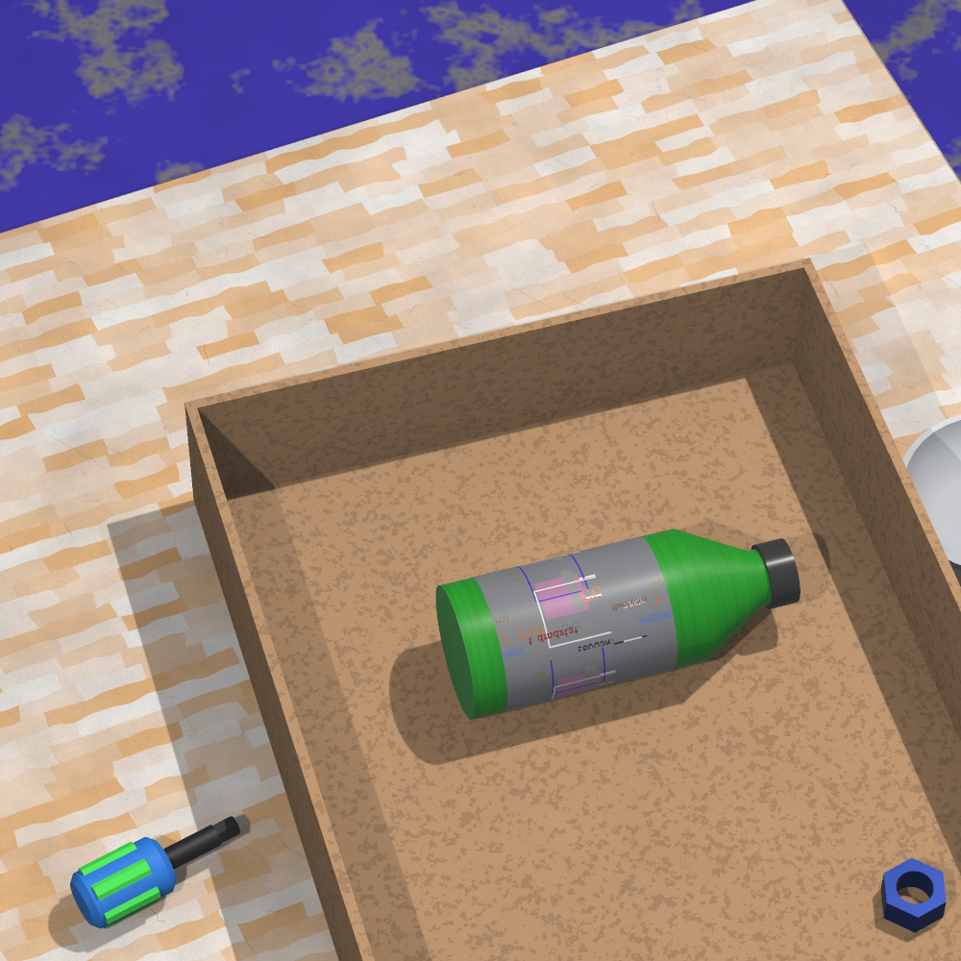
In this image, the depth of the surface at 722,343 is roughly 5.8 ft.
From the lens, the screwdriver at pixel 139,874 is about 5.2 ft away.
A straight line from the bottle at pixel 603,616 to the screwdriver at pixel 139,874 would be 0.8 ft long.
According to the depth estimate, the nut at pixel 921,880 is 5.3 ft from the camera.
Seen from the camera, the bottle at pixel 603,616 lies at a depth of 5.4 ft.
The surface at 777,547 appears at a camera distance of 5.5 ft.
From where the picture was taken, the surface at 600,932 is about 5.3 ft away.
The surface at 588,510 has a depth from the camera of 5.7 ft.
